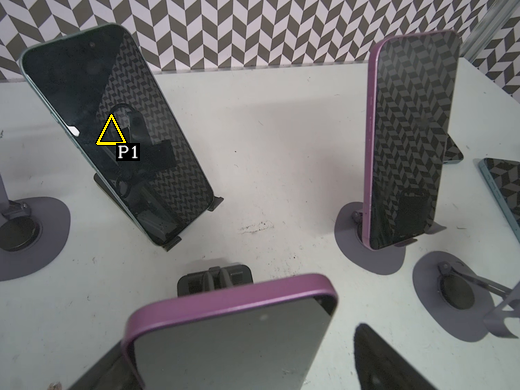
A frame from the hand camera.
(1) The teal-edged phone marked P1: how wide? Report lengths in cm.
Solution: 7.2
